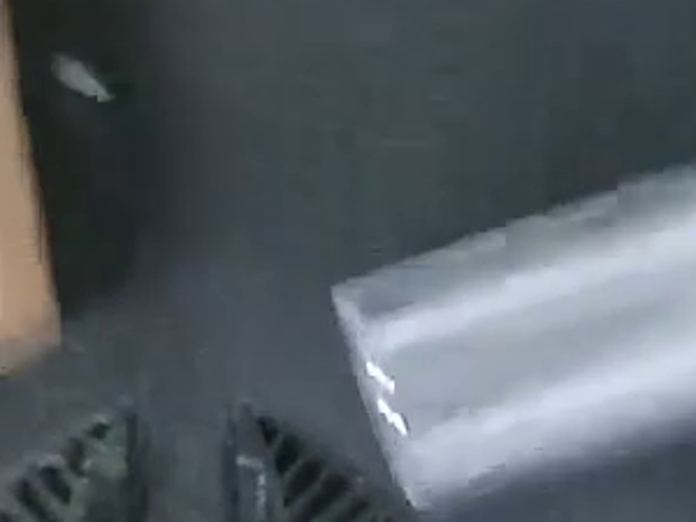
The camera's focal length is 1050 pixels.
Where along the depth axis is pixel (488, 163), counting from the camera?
21.6 cm
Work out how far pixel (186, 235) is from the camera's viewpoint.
21.5 cm
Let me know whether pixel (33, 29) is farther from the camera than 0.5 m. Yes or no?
no
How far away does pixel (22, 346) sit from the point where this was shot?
20.2 cm
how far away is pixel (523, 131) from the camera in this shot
21.6 cm
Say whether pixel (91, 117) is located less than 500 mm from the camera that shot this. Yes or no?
yes
